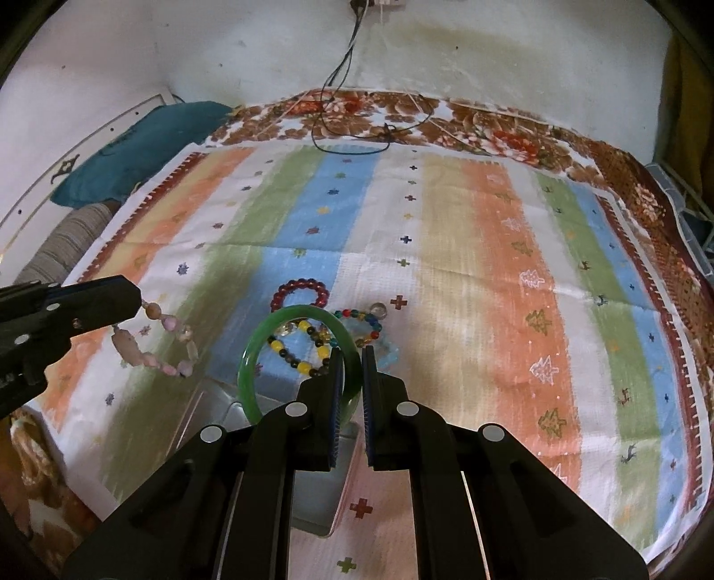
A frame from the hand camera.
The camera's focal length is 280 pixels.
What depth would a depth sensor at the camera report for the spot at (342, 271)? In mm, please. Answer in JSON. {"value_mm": 358}
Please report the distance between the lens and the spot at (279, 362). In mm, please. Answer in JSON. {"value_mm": 282}
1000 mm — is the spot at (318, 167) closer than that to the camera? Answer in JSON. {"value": true}
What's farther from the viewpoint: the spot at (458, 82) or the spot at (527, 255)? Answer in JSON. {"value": "spot at (458, 82)"}
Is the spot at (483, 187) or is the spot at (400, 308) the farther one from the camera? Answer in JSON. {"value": "spot at (483, 187)"}
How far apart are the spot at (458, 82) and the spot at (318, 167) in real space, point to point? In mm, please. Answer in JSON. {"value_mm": 598}
